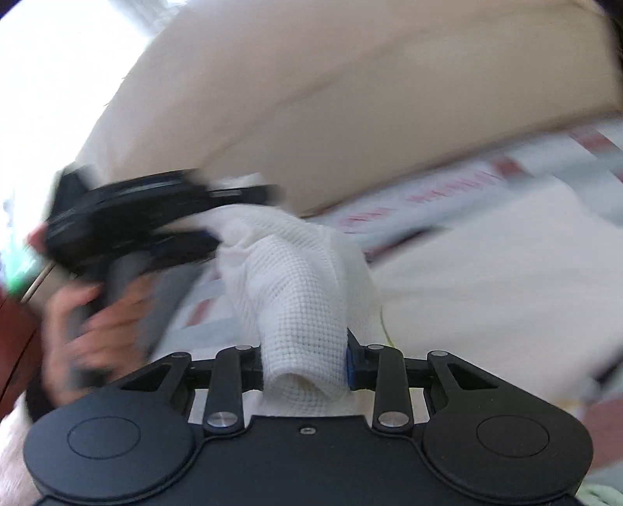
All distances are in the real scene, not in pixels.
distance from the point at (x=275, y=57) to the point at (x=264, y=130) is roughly 161 millimetres
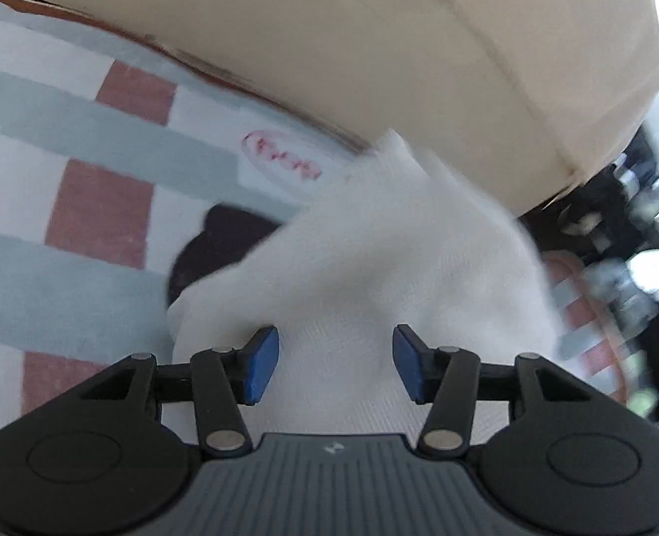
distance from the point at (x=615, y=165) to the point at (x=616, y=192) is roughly 66 millimetres
